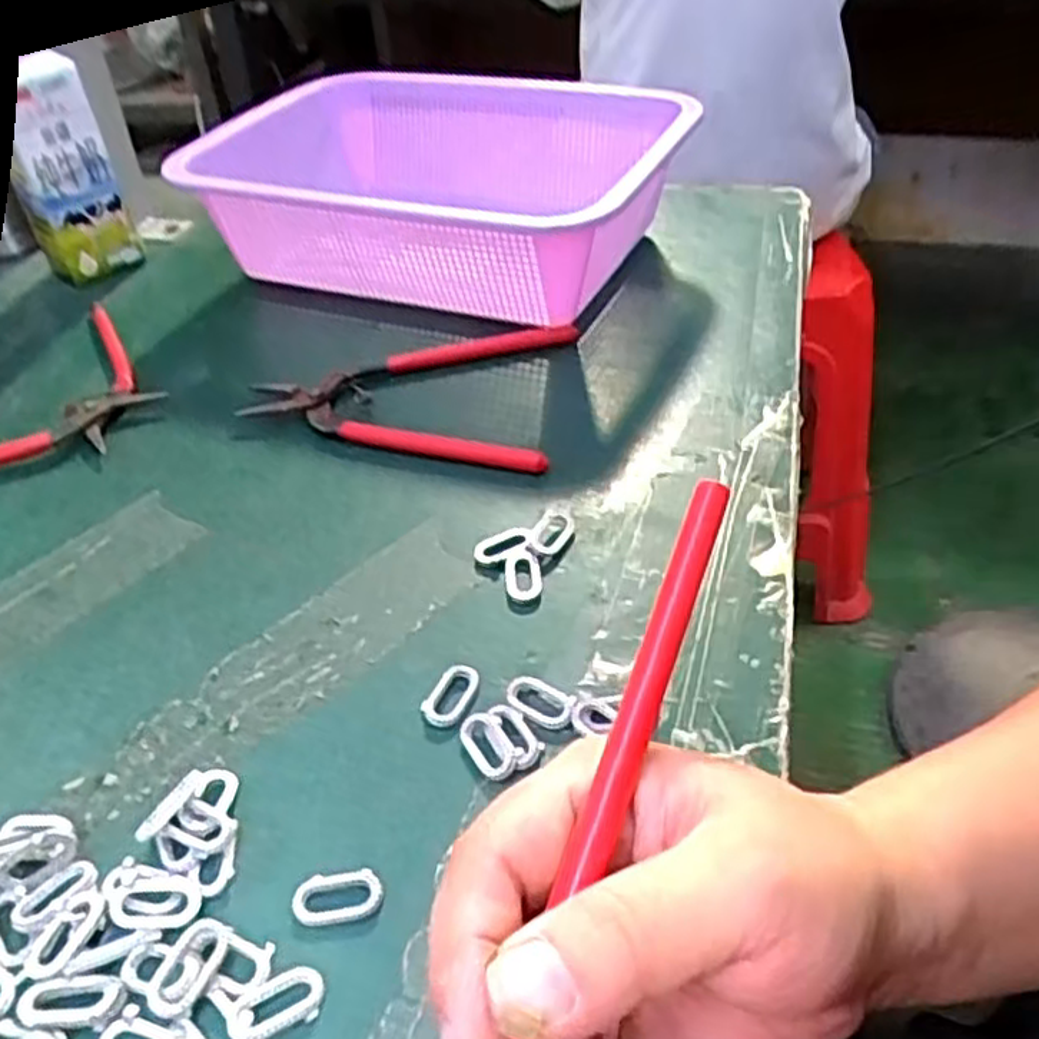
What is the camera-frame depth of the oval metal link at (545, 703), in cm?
30.8
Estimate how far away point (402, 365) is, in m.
0.450
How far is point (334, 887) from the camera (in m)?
0.260
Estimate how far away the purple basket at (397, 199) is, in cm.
54.5
